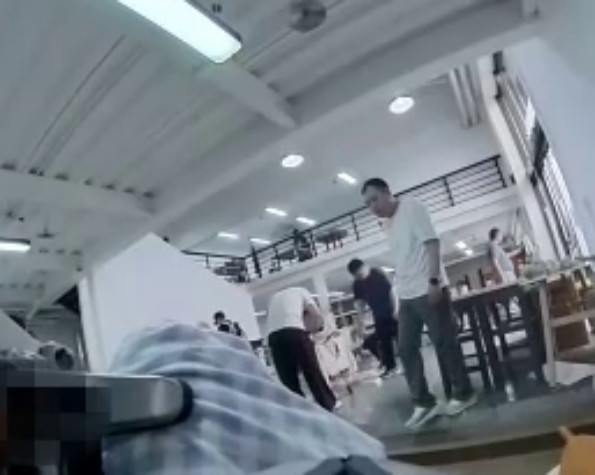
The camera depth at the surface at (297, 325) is 9.6 ft.
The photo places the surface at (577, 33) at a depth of 4.8 ft.
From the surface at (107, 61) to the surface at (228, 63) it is 2.4 ft.
